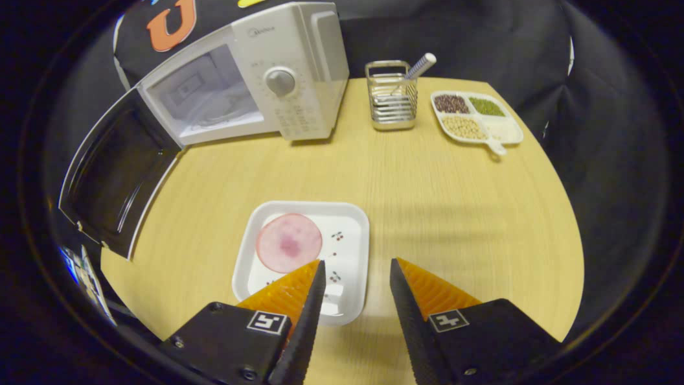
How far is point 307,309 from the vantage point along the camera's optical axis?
0.283ft

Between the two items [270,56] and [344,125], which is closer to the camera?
[270,56]

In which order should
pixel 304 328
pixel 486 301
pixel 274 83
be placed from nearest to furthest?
1. pixel 304 328
2. pixel 486 301
3. pixel 274 83

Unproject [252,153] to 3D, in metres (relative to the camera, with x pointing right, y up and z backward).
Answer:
(-0.168, 0.082, -0.358)

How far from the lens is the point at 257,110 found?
0.367m

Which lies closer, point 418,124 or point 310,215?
point 310,215

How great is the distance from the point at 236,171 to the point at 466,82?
1.926ft

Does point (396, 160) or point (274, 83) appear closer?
point (274, 83)

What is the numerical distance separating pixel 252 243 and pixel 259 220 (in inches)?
1.44

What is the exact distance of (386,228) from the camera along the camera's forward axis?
9.08 inches

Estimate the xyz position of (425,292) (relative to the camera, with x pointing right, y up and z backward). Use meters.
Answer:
(0.045, -0.063, -0.095)

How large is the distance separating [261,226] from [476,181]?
29.7 cm

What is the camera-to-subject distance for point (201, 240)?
0.261 meters

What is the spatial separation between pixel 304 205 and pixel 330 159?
0.099m

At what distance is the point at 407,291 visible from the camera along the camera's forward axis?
9.9 centimetres

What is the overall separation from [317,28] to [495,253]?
403 millimetres

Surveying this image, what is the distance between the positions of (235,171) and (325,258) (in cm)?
24.3

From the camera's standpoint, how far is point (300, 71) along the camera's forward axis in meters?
0.216

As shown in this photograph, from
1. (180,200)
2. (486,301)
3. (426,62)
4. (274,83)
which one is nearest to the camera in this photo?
(486,301)

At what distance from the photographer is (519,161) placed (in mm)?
241

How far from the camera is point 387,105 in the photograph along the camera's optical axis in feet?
1.090

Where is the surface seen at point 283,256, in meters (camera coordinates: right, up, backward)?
(-0.068, -0.085, -0.224)

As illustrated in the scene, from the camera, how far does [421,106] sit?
0.360 metres
